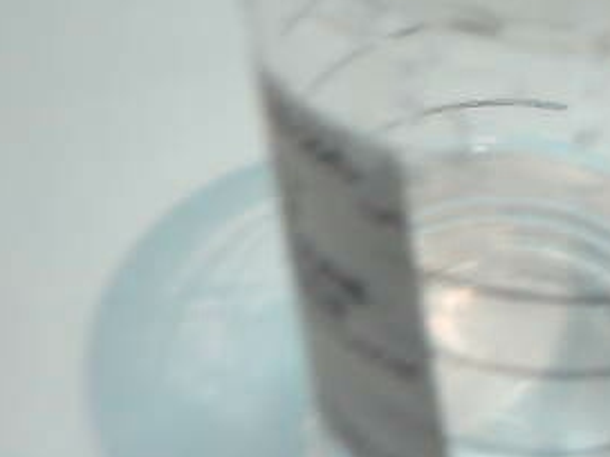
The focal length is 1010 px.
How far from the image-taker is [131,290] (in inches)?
8.88

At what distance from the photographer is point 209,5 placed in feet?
1.001

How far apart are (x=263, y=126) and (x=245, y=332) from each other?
0.065 meters

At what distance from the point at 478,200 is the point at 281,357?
0.061m

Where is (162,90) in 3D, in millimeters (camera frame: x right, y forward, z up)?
(-37, 276, 36)

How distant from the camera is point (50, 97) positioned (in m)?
0.276

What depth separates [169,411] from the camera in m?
0.203

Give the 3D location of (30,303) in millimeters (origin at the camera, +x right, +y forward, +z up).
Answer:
(-55, 225, -15)

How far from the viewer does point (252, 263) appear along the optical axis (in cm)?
22.8

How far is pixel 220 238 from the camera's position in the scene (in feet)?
0.769

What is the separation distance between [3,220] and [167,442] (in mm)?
74

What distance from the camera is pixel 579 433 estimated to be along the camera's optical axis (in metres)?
0.190

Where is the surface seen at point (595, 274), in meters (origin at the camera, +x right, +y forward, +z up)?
(0.063, 0.218, -0.011)

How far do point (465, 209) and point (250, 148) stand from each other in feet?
0.187

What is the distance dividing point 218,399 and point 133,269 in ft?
0.134

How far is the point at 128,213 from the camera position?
24.2 centimetres

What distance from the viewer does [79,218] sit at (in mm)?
242
